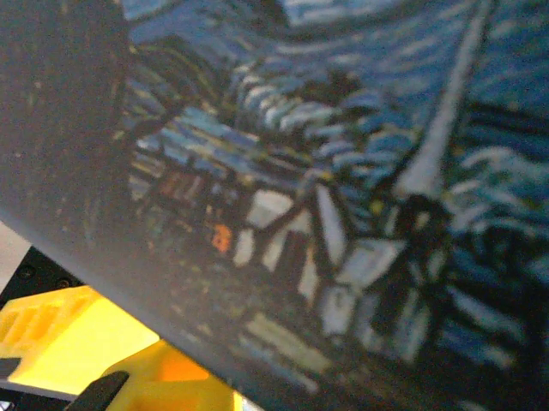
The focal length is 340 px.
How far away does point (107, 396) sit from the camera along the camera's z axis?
56mm

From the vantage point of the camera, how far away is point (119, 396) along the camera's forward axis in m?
0.06

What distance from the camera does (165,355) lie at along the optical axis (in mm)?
69

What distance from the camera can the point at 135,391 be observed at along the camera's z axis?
0.06m

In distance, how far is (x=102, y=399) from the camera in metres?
0.06

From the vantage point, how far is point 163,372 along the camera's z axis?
65 millimetres
